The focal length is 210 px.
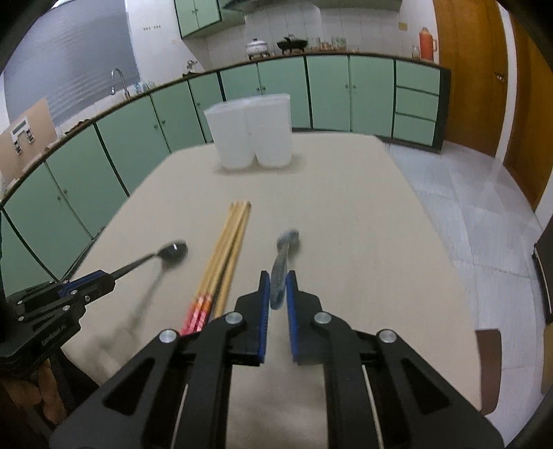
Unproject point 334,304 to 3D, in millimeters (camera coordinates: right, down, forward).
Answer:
(53, 73, 183)

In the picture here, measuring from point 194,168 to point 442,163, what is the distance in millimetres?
1760

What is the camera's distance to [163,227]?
302 mm

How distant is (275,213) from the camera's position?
11.25 inches

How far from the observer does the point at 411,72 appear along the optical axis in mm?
1036

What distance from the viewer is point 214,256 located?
0.23 meters

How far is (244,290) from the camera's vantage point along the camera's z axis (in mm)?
207

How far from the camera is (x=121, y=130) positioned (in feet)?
3.55

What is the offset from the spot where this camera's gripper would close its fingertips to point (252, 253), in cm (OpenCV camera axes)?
(-3.1, -0.5, 11.2)

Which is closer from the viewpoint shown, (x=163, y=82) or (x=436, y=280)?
(x=436, y=280)

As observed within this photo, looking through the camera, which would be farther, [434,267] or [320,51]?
[320,51]

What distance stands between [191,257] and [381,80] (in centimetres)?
177.4

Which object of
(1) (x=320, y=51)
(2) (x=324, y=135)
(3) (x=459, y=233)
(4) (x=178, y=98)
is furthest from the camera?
(4) (x=178, y=98)

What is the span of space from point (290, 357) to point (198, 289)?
0.11m

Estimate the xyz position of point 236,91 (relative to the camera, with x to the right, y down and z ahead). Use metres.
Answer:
(-0.416, -1.373, 1.810)

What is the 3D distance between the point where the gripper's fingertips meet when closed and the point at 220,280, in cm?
10.5

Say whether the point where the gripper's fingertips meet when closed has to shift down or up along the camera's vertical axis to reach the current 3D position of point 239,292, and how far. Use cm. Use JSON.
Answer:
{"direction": "down", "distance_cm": 3.0}

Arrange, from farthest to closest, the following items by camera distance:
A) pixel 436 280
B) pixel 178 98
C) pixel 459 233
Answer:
pixel 178 98 > pixel 459 233 > pixel 436 280

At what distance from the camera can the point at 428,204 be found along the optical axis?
965mm

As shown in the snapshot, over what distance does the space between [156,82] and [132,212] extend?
2184 mm

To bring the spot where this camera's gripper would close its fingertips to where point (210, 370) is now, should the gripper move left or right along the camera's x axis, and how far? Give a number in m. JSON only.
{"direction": "left", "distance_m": 0.022}

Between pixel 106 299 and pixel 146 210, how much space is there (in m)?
0.19

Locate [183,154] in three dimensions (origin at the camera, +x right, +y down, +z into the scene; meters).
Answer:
(-0.260, -0.196, 0.519)

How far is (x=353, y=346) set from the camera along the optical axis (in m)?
0.06

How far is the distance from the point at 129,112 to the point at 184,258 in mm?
1532

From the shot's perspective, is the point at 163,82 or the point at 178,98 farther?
the point at 163,82

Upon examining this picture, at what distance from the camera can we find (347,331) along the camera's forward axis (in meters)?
0.07
